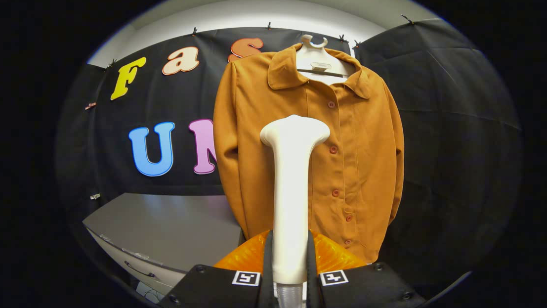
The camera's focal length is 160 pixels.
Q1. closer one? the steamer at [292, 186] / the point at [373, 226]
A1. The steamer at [292, 186].

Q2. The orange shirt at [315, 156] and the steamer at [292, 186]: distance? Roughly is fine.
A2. 7 inches.

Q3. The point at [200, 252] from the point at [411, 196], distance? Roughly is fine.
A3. 32 inches.

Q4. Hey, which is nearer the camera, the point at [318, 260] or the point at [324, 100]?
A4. The point at [318, 260].

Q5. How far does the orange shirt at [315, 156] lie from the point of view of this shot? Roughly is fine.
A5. 11 inches.

